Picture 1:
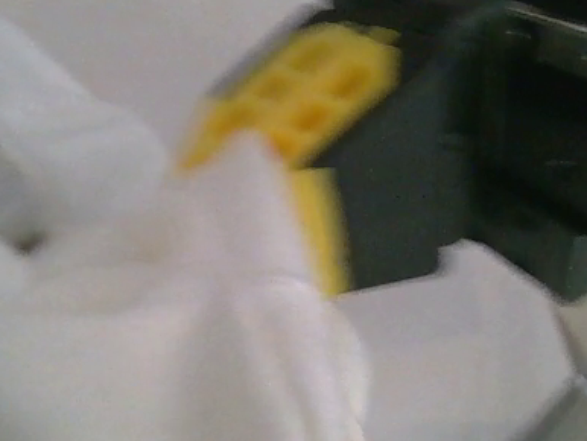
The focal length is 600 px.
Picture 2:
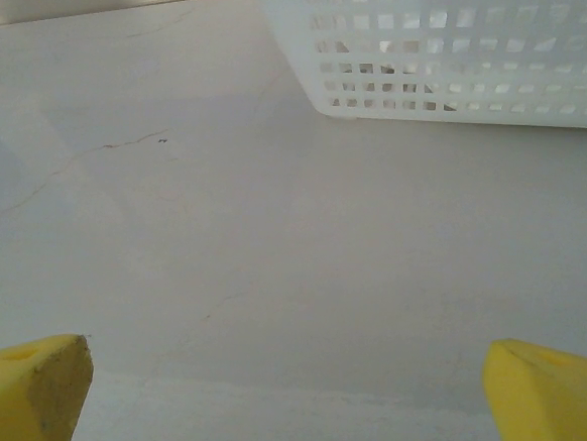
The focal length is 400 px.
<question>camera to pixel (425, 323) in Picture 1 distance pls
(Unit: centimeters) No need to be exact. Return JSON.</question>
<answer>{"result_cm": 49}</answer>
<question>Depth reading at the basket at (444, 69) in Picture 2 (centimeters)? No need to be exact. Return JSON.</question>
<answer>{"result_cm": 18}</answer>
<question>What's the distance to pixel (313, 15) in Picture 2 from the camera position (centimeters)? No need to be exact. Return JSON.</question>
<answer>{"result_cm": 17}</answer>
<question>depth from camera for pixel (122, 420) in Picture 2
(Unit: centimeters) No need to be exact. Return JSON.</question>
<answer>{"result_cm": 16}</answer>
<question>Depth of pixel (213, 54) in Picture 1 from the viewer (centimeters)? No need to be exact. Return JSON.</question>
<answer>{"result_cm": 41}</answer>
